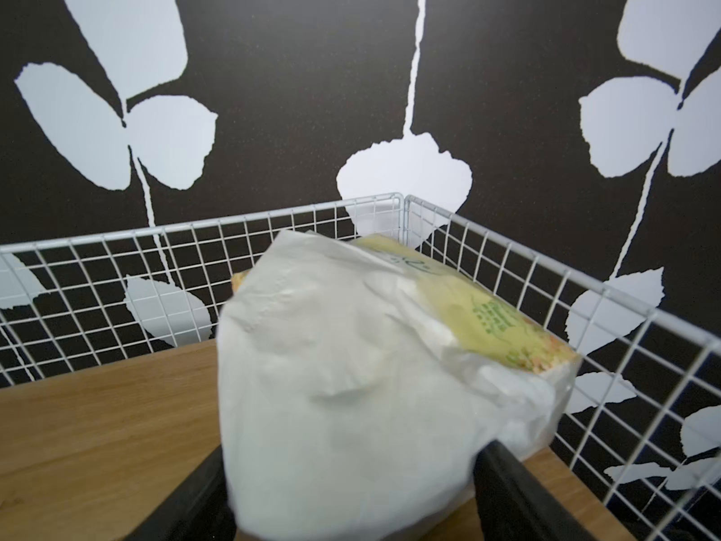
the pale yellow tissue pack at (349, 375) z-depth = 0.08 m
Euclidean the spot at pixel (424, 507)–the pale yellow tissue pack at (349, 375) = 0.03 m
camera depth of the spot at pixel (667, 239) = 0.27 m
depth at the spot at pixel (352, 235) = 0.27 m
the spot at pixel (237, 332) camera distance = 0.09 m
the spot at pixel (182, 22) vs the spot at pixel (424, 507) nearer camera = The spot at pixel (424, 507)
